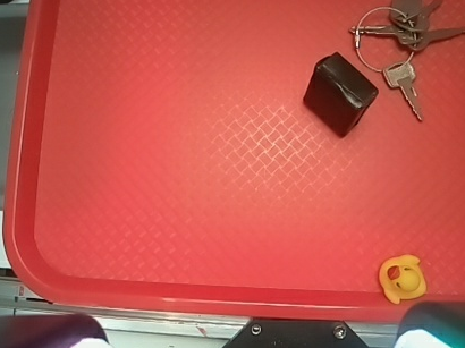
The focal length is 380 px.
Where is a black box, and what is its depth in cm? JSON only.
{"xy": [340, 94], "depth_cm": 25.8}
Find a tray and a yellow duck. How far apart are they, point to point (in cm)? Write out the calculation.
Tray: pixel (183, 152), depth ≈ 30.8 cm
Yellow duck: pixel (403, 278), depth ≈ 28.7 cm
Offset across the image ≈ 20.0 cm
Depth offset = 30.8 − 28.7 = 2.1 cm
Total distance = √(offset across the image² + depth offset²) = √(20.0² + 2.1²) = 20.1 cm
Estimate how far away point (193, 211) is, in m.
0.30
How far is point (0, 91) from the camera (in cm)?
34.6
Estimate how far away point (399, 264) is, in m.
0.29
